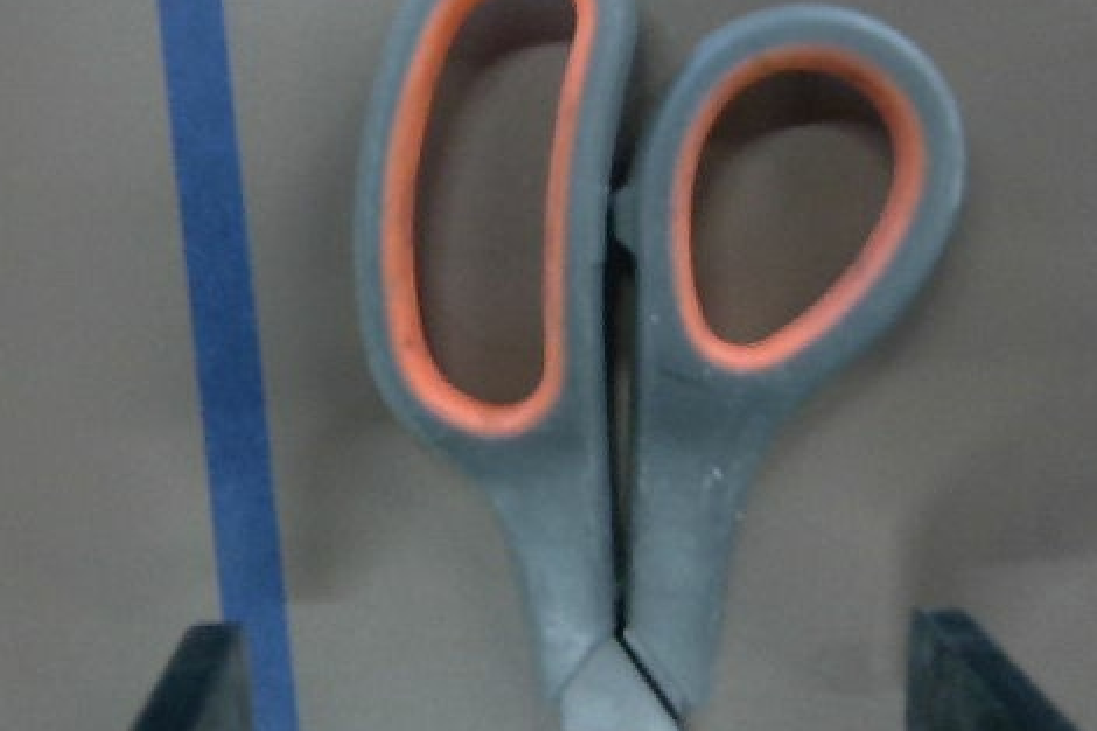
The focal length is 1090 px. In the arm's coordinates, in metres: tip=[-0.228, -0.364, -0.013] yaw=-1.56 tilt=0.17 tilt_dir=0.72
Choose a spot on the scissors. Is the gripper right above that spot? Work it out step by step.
Scissors: pixel (584, 496)
Where the gripper would land: (570, 643)
Gap right in the image ≈ 0.003 m
Gap up in the image ≈ 0.026 m
Image right, in the arm's axes = (cos(yaw), sin(yaw)) = (cos(-1.56), sin(-1.56)) = (0.011, -1.000)
Image up, in the arm's axes = (-sin(yaw), cos(yaw)) = (1.000, 0.011)
Move = gap right · image right + gap up · image up = 0.003 · (0.011, -1.000) + 0.026 · (1.000, 0.011) = (0.026, -0.003) m
New position = tip + move = (-0.228, -0.364) + (0.026, -0.003) = (-0.202, -0.367) m
Length of the move = √(0.026² + (-0.003)²) = 0.026 m
Lined up (within 0.02 m)? 0.026 ≥ 0.02, so no
